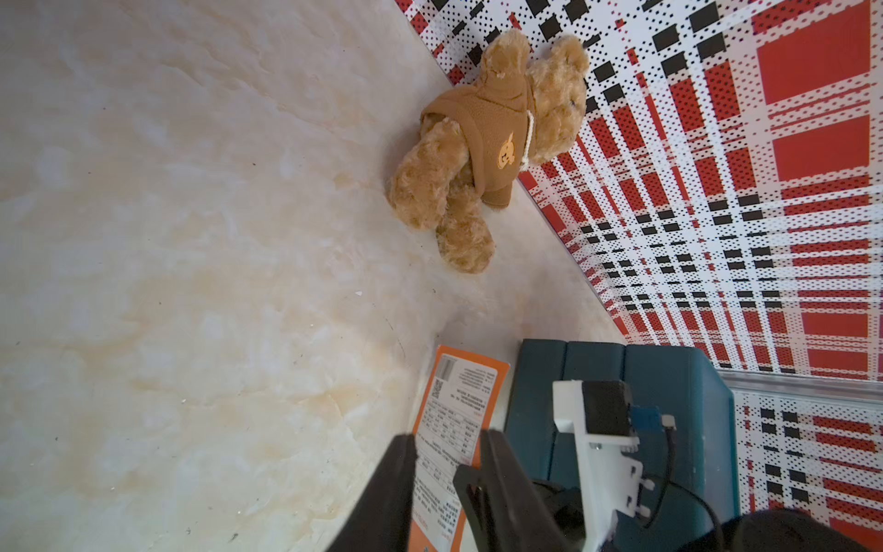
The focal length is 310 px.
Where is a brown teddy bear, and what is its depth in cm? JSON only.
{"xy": [501, 123], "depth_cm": 34.5}
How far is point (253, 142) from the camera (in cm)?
27.2
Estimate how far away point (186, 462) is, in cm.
22.2
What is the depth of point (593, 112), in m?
0.442
